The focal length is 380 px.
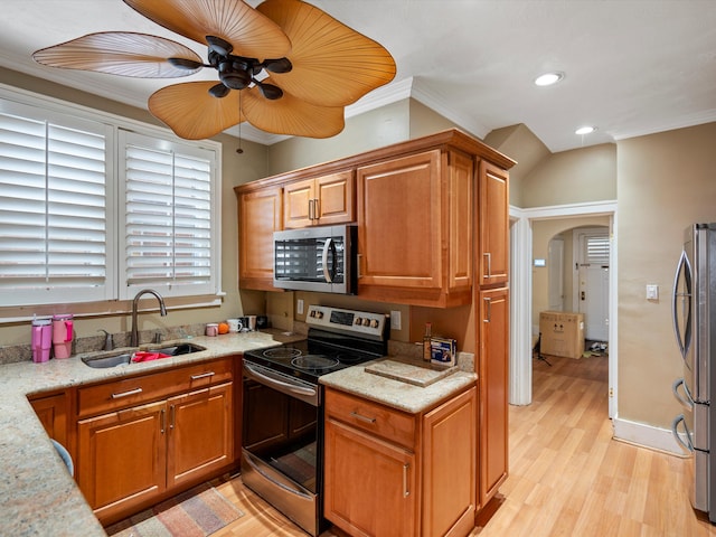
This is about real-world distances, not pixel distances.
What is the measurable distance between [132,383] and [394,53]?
2370mm

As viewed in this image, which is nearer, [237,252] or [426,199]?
[426,199]

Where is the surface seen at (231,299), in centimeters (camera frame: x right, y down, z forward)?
(-112, 27, 332)

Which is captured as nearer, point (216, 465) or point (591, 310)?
point (216, 465)

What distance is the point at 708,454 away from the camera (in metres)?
2.20

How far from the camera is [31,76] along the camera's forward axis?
232 centimetres

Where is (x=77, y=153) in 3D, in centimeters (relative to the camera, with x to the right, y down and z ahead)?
(-183, -75, 246)

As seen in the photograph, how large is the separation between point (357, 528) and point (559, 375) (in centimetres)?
420

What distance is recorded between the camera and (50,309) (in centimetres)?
239

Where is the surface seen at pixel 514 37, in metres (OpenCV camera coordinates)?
(0.80, -1.19, 1.94)

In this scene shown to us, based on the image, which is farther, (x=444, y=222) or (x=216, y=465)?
(x=216, y=465)

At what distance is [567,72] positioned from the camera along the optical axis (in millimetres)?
2271

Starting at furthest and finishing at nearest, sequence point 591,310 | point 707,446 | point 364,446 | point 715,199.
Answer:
point 591,310 → point 715,199 → point 707,446 → point 364,446

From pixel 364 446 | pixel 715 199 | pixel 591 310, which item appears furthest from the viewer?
pixel 591 310

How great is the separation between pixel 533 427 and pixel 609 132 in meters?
2.68

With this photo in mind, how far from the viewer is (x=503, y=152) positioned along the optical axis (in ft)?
10.6

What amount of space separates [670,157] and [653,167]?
0.12 meters

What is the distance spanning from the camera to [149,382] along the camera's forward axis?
86.8 inches

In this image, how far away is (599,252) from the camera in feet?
22.9

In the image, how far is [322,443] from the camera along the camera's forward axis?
6.65 feet

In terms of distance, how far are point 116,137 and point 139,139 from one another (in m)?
0.15

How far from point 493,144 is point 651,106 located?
1.09 meters

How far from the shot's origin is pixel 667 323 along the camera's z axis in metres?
3.04
